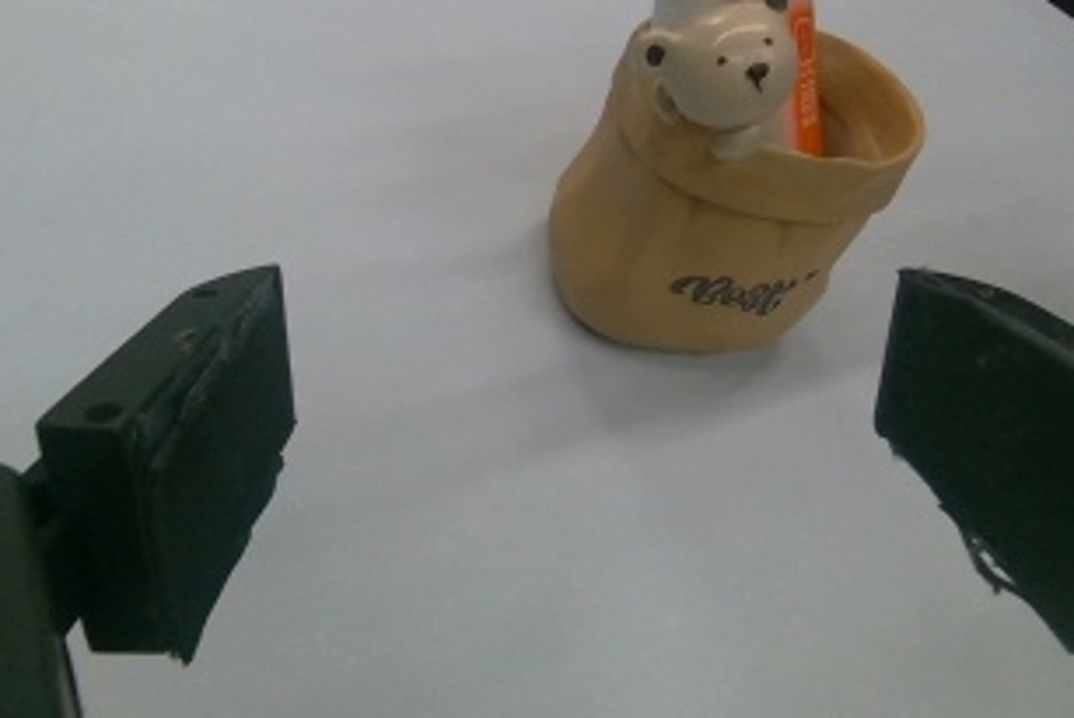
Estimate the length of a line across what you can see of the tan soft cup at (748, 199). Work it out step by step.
Physical span ≈ 7.2 cm
Opposite edges: (599, 127), (844, 246)
Span in pixels = √((844 − 599)² + (246 − 127)²) = 272 px
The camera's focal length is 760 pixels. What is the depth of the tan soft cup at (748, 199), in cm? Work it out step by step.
Depth = focal length × physical span / span in pixels = 760 × 7.2 / 272 = 20.1 cm
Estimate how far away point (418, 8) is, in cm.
33.0
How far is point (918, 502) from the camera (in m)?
0.212
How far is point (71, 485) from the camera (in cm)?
6.4
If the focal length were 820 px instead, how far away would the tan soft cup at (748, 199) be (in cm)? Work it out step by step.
Depth = focal length × physical span / span in pixels = 820 × 7.2 / 272 = 21.7 cm
